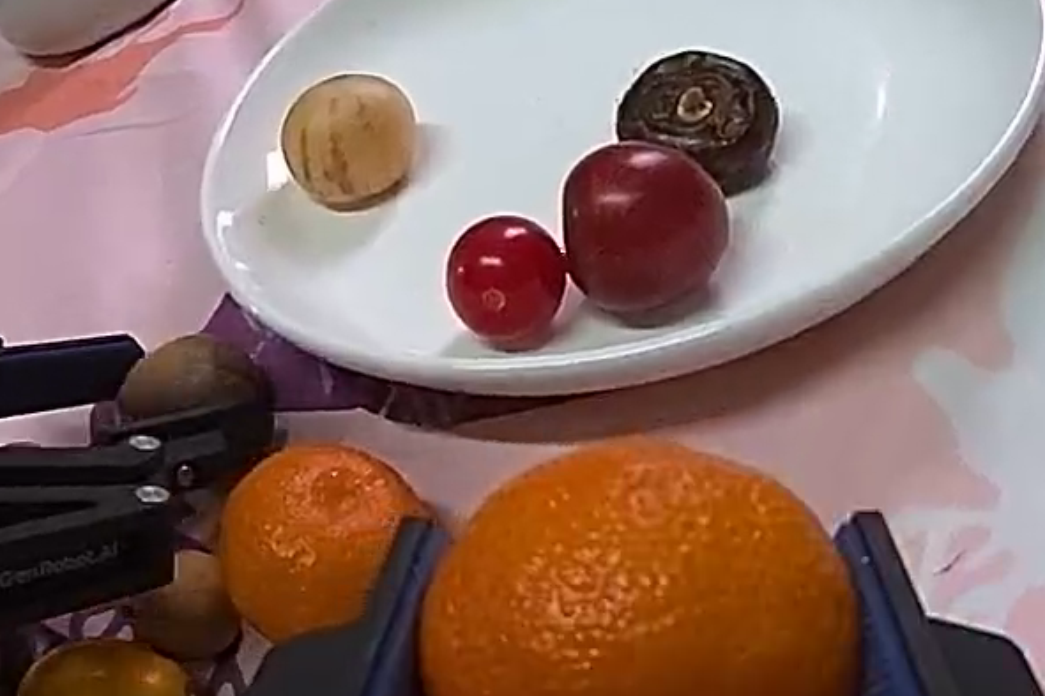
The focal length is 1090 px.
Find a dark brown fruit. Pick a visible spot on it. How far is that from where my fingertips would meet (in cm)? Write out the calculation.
Where the fingertips would meet: pixel (658, 568), depth ≈ 12.9 cm
Dark brown fruit: pixel (697, 99), depth ≈ 28.8 cm
Ahead = object depth - fingertip depth = 28.8 - 12.9 = 15.9 cm
Right of the fingertips ≈ 1.2 cm
Down from the fingertips ≈ -8.2 cm
Straight-line distance = √(ahead² + right² + down²) = √(15.9² + 1.2² + (-8.2)²) = 17.9 cm
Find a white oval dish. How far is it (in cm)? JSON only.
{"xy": [893, 20], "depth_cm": 33.2}
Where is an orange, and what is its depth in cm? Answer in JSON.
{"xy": [639, 642], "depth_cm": 9.2}
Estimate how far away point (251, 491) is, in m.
0.211
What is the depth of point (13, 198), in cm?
40.4
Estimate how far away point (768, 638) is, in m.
0.095
